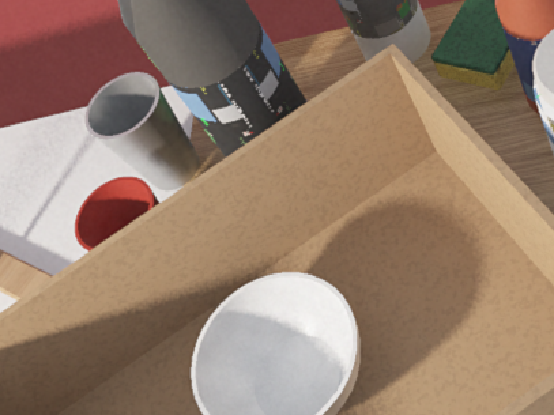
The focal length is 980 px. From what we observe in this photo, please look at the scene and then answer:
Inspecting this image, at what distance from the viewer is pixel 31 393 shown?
2.370 feet

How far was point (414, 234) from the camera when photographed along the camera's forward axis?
708mm

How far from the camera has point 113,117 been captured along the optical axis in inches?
31.83

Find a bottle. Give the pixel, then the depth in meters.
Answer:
(192, 19), 0.621 meters

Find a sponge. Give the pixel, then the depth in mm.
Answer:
(475, 41), 751 mm

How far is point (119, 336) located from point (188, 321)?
0.05 meters

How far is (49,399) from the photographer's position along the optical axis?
2.411 ft

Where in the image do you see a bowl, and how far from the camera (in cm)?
(277, 359), 69.4 cm

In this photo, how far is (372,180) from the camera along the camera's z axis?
0.73 m

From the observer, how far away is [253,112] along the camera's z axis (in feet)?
2.25

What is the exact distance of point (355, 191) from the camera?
2.393 feet

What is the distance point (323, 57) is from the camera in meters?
0.84

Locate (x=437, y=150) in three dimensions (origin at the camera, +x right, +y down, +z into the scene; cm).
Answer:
(12.1, -4.3, 73.2)

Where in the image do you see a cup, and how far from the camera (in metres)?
[151, 138], 0.770 metres

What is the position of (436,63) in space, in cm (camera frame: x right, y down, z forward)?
(12.6, -11.4, 76.5)
